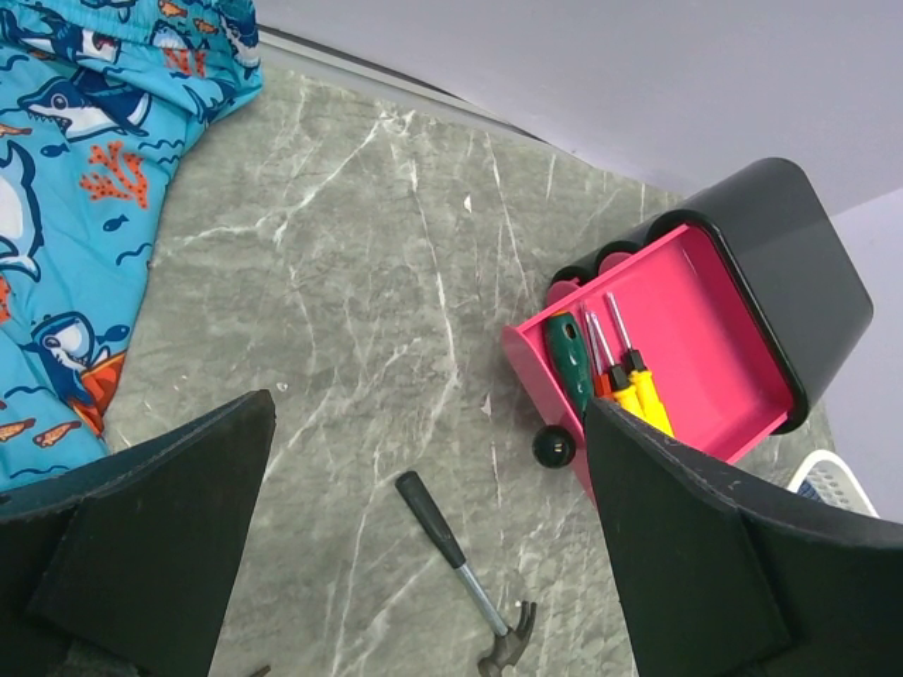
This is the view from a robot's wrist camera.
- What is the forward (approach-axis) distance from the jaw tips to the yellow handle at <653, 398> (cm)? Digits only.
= 15.1
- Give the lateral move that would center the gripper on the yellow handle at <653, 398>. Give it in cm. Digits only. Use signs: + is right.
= +15.7
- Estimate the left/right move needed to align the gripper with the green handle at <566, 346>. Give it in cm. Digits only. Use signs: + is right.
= +8.6
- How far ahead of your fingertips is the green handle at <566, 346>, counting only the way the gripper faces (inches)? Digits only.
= 6.5
